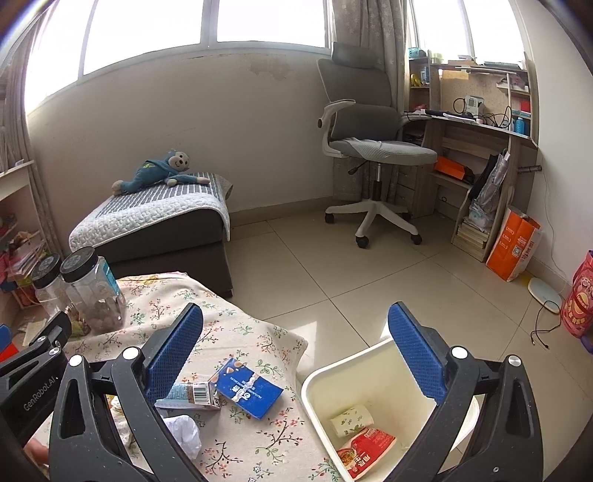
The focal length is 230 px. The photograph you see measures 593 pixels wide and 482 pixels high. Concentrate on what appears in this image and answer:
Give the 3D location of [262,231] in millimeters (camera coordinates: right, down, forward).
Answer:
(-192, -59, 1258)

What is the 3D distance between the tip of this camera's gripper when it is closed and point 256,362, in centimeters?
23.7

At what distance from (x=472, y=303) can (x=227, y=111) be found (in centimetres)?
145.2

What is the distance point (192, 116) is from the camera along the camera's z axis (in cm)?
95.7

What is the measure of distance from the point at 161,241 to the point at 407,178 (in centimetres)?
140.4

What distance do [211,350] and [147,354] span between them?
29.9 centimetres

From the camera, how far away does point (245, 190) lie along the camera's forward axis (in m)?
1.266

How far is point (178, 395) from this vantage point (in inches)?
7.93

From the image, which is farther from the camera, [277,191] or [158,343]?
[277,191]

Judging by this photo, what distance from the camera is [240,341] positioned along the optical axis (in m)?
0.343

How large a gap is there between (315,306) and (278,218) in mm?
759

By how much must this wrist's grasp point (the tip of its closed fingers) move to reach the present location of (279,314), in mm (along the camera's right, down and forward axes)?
(-60, 205, 608)

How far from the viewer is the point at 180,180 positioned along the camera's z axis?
2.498ft

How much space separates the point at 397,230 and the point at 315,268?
24.00 inches

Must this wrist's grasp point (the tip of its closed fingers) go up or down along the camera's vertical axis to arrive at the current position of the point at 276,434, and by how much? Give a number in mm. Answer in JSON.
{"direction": "down", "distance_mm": 200}

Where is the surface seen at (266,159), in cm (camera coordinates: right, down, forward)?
(-17.2, -46.7, 123.5)

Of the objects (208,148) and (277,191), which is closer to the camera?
(208,148)

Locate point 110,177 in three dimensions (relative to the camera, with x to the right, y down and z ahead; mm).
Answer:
(-995, -349, 880)

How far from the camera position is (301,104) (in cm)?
114.7

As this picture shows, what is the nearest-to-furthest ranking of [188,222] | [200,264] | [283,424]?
[283,424] → [188,222] → [200,264]

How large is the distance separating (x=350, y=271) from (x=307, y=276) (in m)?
0.184

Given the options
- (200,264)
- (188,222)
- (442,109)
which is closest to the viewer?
(188,222)

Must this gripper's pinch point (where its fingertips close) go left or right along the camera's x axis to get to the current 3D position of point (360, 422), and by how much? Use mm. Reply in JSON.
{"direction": "right", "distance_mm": 129}

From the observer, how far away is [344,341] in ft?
2.081

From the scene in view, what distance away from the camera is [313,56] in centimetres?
102.2

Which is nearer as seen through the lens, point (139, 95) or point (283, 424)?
point (283, 424)

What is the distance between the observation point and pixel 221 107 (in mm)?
995
